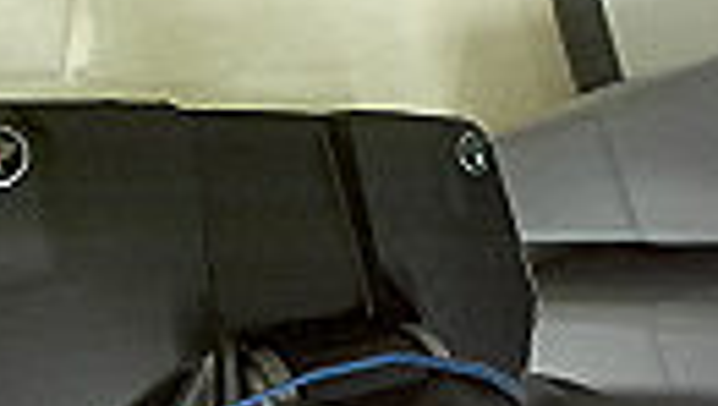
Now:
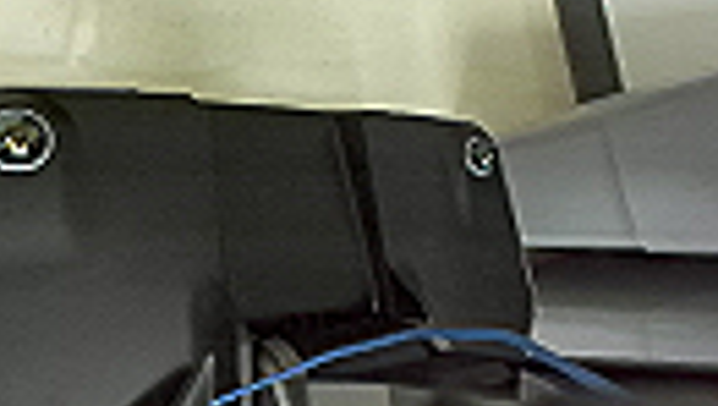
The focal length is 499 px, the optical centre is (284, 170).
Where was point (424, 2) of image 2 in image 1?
[416, 0]
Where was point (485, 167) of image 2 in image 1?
[479, 164]
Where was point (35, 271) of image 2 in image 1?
[14, 289]
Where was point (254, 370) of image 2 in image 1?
[242, 386]
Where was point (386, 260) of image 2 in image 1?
[380, 265]
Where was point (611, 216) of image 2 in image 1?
[612, 209]
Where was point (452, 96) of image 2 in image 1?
[447, 93]
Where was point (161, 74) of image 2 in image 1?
[150, 83]
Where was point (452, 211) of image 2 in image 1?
[446, 210]
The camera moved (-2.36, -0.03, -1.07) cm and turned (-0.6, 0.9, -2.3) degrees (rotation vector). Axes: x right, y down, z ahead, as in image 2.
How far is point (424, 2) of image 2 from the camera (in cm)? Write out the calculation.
In image 1: (416, 0)
Lens distortion: small
With the camera's turn undone = (416, 0) rotated by (0.6, -0.9, 2.3) degrees = (415, 0)
Shift in x = 415 - 424 = -9 px, too small to triangulate
Estimated depth ≈ 108.4 cm
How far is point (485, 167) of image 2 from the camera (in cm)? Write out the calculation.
In image 1: (479, 164)
Lens distortion: small
With the camera's turn undone = (479, 164) rotated by (0.6, -0.9, 2.3) degrees = (470, 166)
Shift in x = 470 - 485 = -15 px
Pixels from centre = 470 - 284 = 186 px
Depth = (focal length × move right - pixels from centre × move ahead) / shift = (499 × (-2.36) - 186 × (-1.07)) / (-15) = (-1177.64 - (-199.02)) / (-15) = -978.62 / (-15) = 65.2 cm
